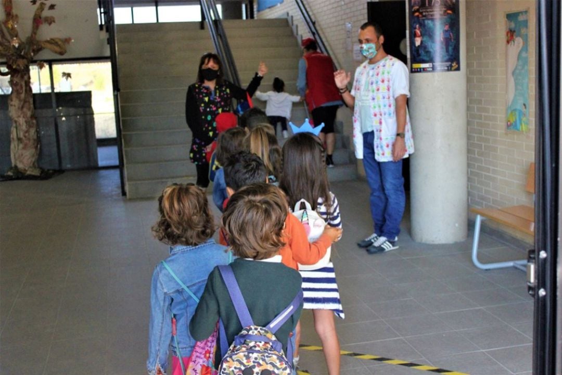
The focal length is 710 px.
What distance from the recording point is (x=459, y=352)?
3.86m

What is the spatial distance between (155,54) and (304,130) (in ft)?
28.5

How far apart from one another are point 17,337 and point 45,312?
46 centimetres

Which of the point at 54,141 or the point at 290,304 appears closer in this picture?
the point at 290,304

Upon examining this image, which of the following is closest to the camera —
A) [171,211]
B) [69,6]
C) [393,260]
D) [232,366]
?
[232,366]

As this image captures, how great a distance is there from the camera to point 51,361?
405 cm

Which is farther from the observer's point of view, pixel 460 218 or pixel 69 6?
pixel 69 6

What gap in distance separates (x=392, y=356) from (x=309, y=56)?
20.4ft

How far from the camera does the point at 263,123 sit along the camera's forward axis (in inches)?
181

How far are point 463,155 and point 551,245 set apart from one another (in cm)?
447

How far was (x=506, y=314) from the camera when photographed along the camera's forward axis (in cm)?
439

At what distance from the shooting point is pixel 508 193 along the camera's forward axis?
19.6 ft

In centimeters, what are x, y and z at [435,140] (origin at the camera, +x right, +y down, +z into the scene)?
(128, -39, 588)

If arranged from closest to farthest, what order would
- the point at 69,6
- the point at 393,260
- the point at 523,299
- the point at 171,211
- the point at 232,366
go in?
the point at 232,366, the point at 171,211, the point at 523,299, the point at 393,260, the point at 69,6

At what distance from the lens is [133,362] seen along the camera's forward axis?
156 inches

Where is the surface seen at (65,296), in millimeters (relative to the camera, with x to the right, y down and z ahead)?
(-1579, 802, 5207)

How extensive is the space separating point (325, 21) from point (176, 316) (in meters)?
8.51

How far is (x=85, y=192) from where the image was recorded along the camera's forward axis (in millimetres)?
9883

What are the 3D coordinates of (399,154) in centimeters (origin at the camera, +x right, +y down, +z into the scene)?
(95, -27, 567)

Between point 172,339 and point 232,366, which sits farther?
point 172,339

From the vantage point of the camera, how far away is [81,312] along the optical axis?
15.9 ft

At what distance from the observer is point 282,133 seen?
1010cm

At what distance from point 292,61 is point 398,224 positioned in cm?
624
